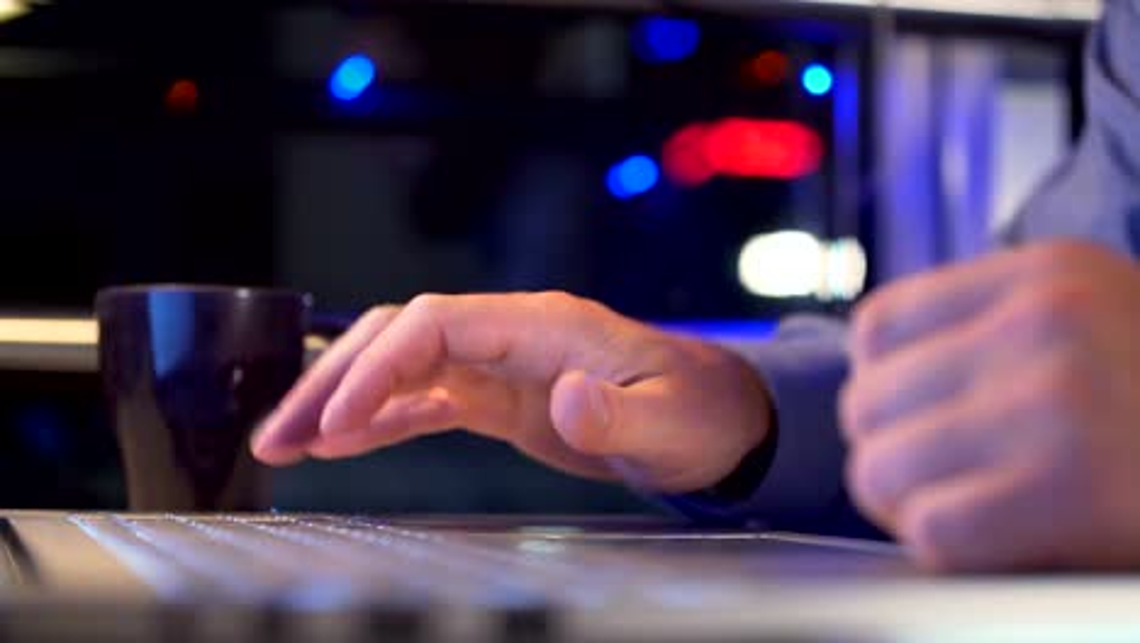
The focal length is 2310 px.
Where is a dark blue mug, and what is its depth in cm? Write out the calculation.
Location: (196, 388)
Edge pixels: (176, 510), (213, 286)
Size in the image = sqrt((213 - 176)**2 + (510 - 286)**2) = 227 px
Physical size ~ 9.5 cm
Distance from the camera = focal length * physical size / size in the image = 2310 * 9.5 / 227 = 96.7 cm
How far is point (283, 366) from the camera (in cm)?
98.6
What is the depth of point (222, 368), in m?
0.968
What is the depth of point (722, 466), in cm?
101.4
